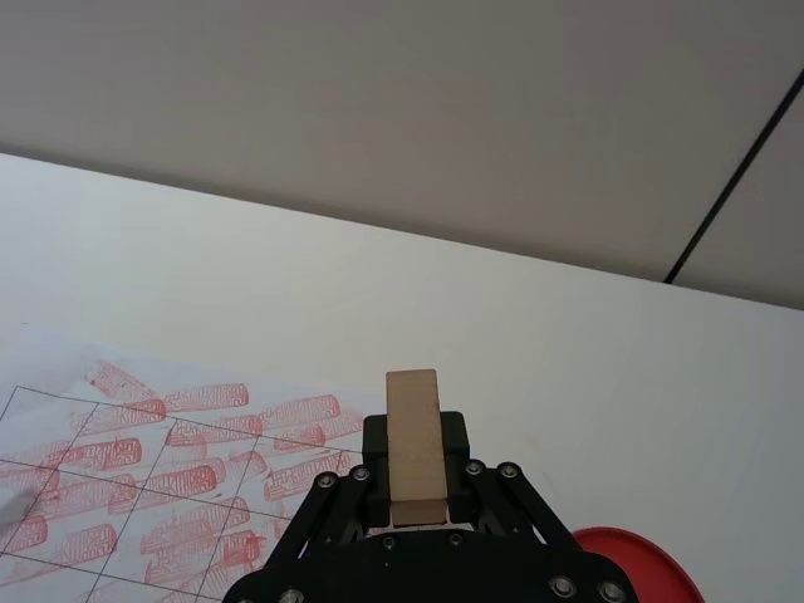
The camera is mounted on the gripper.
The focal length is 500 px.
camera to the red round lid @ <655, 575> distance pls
Depth: 18.8 centimetres.
